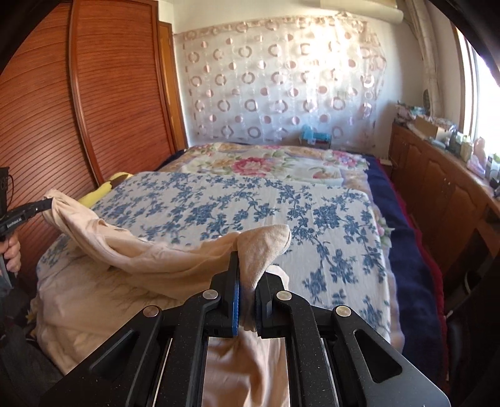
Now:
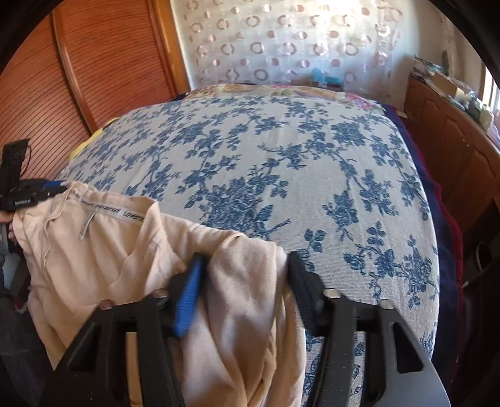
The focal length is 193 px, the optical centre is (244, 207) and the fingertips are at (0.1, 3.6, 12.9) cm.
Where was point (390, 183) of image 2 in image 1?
[355, 258]
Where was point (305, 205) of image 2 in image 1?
[290, 282]
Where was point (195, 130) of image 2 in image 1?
[205, 212]
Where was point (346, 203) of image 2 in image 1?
[318, 278]
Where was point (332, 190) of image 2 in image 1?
[309, 269]
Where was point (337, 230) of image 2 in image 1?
[311, 297]
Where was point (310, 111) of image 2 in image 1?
[298, 195]
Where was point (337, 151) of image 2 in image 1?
[316, 235]
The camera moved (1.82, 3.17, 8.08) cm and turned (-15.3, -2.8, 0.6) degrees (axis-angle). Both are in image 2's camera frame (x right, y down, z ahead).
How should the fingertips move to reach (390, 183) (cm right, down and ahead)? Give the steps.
Match in image 1: (355, 258)
Lens distortion: too large to triangulate
Depth: about 15.5 cm
Right of the camera: about 15.0 cm
Down from the camera: about -2.5 cm
From the fingertips = (right, down, depth) - fingertips = (15.0, -2.5, 15.5) - (0.1, 3.6, 12.9) = (14.9, -6.1, 2.6) cm
Between the fingers? no
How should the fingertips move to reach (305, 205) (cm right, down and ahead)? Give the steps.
Match in image 1: (290, 282)
Lens distortion: too large to triangulate
Depth: about 15.7 cm
Right of the camera = (x - centre x) * depth / focal length = (305 - 244) * 15.7 / 193 = 5.0 cm
Down from the camera = (y - centre y) * depth / focal length = (205 - 207) * 15.7 / 193 = -0.2 cm
From the fingertips = (right, down, depth) - fingertips = (5.0, -0.2, 15.7) - (0.1, 3.6, 12.9) = (4.9, -3.8, 2.8) cm
Between the fingers? no
